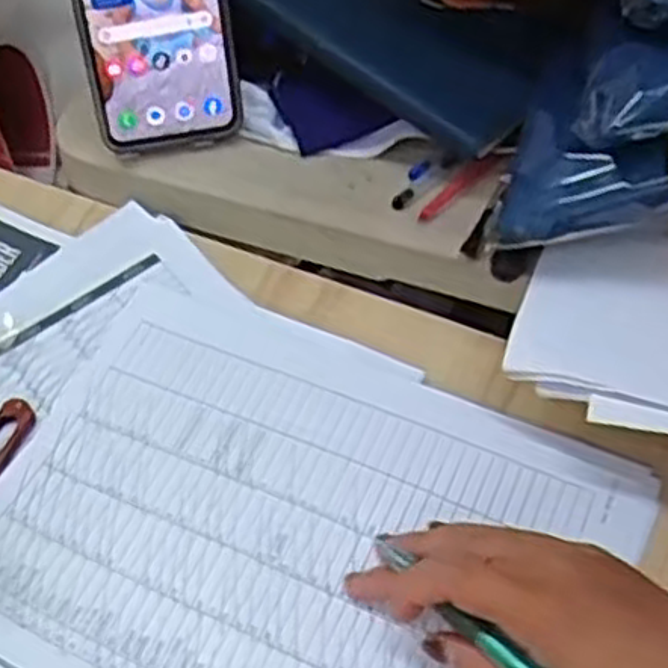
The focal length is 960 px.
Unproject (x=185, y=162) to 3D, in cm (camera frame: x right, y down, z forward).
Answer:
(-8.6, -9.8, 55.5)

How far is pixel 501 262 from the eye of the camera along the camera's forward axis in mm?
475

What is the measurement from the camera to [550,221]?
1.510 ft

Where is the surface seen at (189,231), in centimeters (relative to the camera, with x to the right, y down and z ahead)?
(-8.5, -6.0, 56.5)

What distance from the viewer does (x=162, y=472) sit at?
46.2 centimetres

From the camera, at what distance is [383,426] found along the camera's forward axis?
479 millimetres

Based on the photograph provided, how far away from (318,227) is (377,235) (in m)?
0.03

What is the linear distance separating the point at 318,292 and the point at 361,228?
50 millimetres

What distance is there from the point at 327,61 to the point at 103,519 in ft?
0.89

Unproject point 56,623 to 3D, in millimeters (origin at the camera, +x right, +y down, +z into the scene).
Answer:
(-122, 128, 409)

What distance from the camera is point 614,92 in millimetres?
426

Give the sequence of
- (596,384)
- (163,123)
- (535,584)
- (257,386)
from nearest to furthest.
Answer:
(535,584)
(596,384)
(257,386)
(163,123)

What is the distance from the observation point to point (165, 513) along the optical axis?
44.9 cm

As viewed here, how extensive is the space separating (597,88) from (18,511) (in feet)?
1.05

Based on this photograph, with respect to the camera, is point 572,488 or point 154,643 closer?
point 154,643

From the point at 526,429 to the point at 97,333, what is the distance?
9.00 inches

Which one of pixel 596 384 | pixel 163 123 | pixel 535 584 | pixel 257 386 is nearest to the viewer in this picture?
pixel 535 584

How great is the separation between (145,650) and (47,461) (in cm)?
11.1

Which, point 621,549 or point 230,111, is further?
point 230,111

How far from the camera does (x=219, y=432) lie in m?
0.48

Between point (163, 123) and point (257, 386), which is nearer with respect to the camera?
point (257, 386)

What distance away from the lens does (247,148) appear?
563 millimetres

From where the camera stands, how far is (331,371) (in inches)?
19.68
